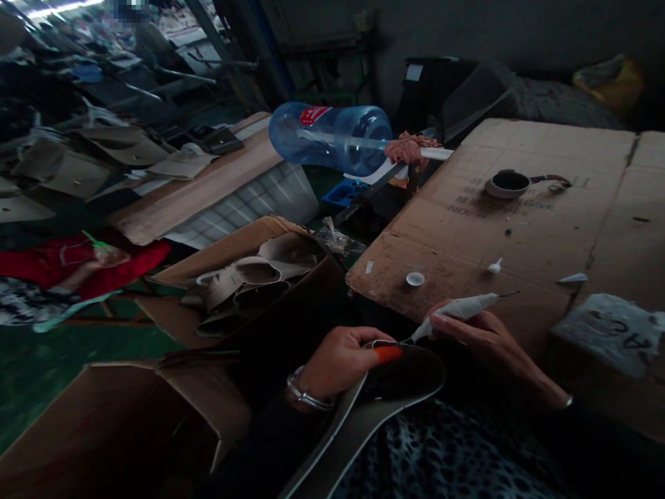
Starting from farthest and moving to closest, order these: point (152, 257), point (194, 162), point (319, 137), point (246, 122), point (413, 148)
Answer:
1. point (246, 122)
2. point (194, 162)
3. point (152, 257)
4. point (319, 137)
5. point (413, 148)

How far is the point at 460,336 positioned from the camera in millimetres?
233

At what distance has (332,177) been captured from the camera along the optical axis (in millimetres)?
1653

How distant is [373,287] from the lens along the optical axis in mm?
397

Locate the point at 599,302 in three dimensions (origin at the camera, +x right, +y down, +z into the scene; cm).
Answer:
(34.4, 9.1, 24.2)

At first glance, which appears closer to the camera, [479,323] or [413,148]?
[479,323]

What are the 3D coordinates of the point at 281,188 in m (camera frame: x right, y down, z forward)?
(-0.246, -0.399, 1.094)

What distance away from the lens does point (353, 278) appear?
0.42 m

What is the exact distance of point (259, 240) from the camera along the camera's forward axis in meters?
1.13

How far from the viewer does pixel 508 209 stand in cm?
39.0

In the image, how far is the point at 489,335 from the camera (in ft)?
0.72

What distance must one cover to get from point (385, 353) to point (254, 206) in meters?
1.00

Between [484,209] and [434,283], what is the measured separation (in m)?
0.23

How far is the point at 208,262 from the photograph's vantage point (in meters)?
1.06

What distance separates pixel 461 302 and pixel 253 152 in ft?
3.68

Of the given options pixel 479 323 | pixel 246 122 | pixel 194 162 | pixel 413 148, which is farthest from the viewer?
pixel 246 122

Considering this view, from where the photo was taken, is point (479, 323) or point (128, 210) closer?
point (479, 323)

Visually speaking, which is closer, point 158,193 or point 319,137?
point 319,137

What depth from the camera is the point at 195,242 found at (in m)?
0.98

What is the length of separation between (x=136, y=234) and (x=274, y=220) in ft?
1.54

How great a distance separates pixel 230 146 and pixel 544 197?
1.24 meters

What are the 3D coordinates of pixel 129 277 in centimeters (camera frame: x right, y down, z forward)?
(-75.9, 13.8, 91.6)

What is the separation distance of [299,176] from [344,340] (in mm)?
1086
